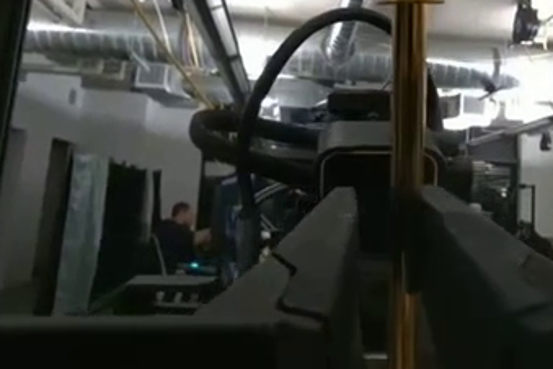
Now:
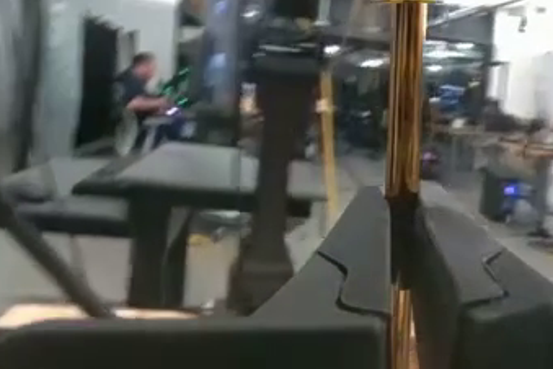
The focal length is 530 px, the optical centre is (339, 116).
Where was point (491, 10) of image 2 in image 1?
[514, 138]
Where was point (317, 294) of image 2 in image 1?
on the gripper
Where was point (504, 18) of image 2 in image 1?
[527, 140]
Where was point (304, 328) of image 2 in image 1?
on the gripper
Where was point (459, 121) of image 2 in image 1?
hidden
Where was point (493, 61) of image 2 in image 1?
[521, 183]
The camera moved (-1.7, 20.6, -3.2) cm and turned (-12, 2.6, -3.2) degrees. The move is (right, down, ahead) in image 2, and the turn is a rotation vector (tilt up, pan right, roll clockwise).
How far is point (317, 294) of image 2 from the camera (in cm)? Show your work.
Same point in image 1: it moves with the camera, so can't triangulate
Depth ~ 6.2 cm
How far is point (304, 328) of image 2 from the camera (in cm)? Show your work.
Same point in image 1: it moves with the camera, so can't triangulate
Depth ~ 3.5 cm
